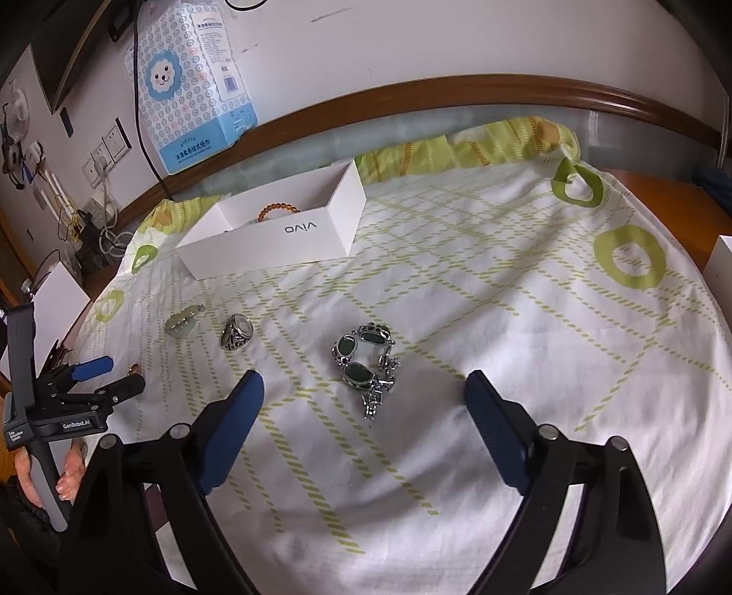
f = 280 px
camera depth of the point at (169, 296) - 0.275 meters
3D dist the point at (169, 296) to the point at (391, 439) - 0.297 meters
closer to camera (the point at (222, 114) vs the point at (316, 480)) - the point at (316, 480)
